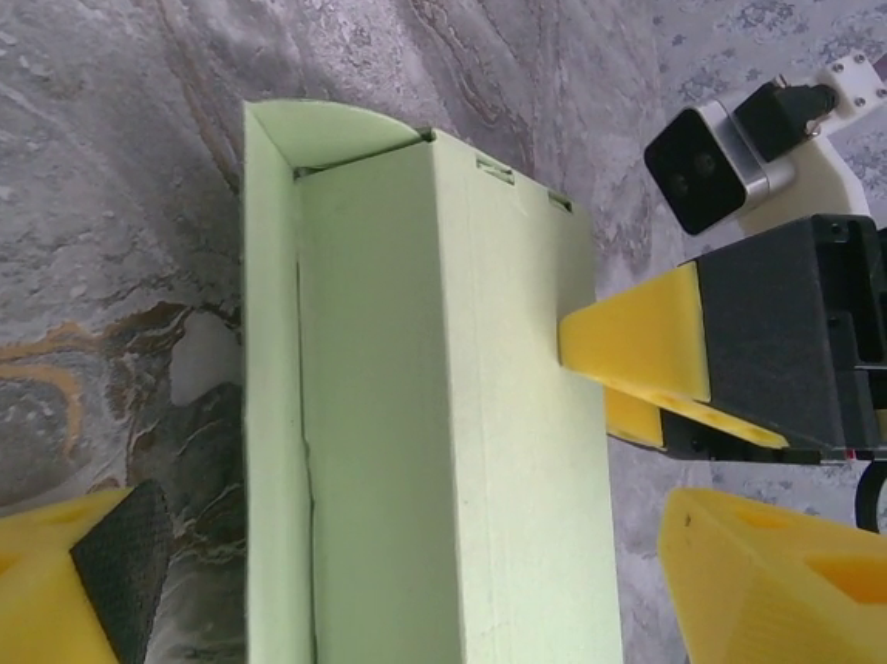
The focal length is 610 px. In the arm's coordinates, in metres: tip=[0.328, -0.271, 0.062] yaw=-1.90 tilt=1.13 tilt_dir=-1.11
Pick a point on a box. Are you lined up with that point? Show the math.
Box: at (439, 417)
Where the gripper would land if it went straight down: (265, 511)
Error right in the image ≈ 0.025 m
Error up in the image ≈ 0.018 m
Image right, in the arm's axes = (cos(yaw), sin(yaw)) = (cos(-1.90), sin(-1.90)) = (-0.323, -0.946)
Image up, in the arm's axes = (-sin(yaw), cos(yaw)) = (0.946, -0.323)
Move = error right × image right + error up × image up = 0.025 × (-0.323, -0.946) + 0.018 × (0.946, -0.323) = (0.009, -0.029) m
Goal = tip + move = (0.328, -0.271) + (0.009, -0.029) = (0.337, -0.300) m
Length of the move = √(0.009² + (-0.029)²) = 0.030 m
Lined up (within 0.02 m)? 0.030 ≥ 0.02, so no
